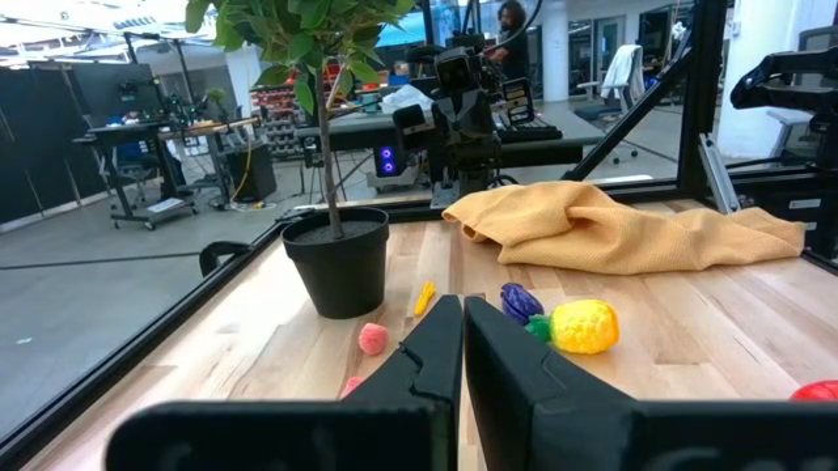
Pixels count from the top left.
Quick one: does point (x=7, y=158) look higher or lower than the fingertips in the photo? higher
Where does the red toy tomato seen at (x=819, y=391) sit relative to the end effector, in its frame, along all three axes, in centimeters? 27.1 cm to the right, 14.8 cm down, 14.9 cm forward
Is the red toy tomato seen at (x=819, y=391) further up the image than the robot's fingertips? no
